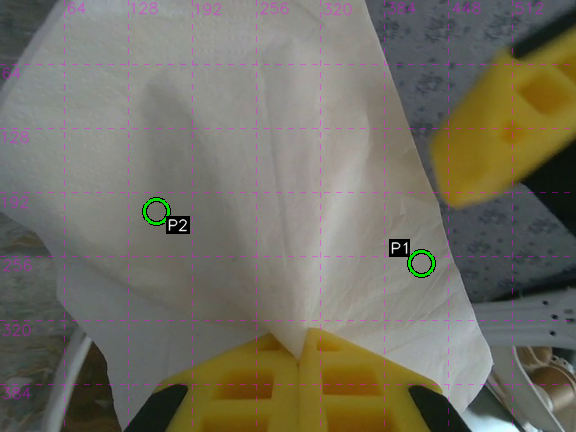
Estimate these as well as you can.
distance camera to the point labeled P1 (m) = 0.132
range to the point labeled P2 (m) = 0.113
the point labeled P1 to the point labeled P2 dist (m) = 0.096
